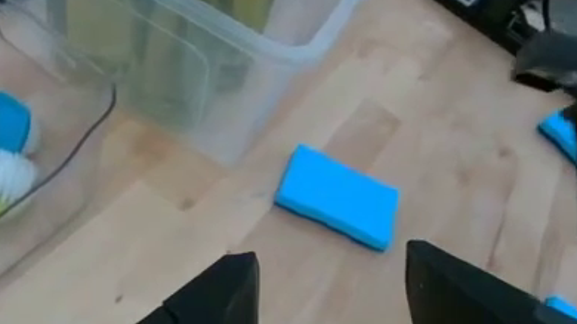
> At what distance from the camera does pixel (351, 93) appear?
Roughly 20.6 inches
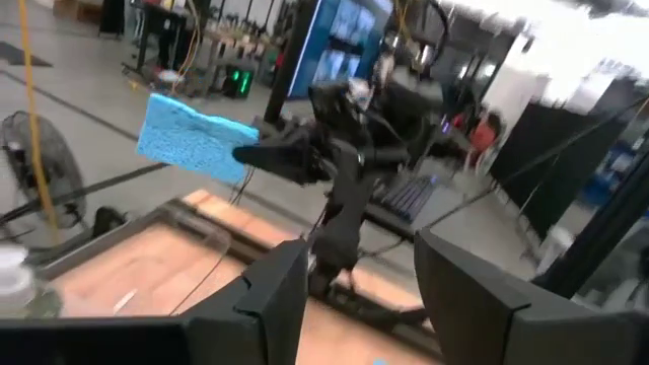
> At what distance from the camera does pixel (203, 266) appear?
Roughly 24.7 inches
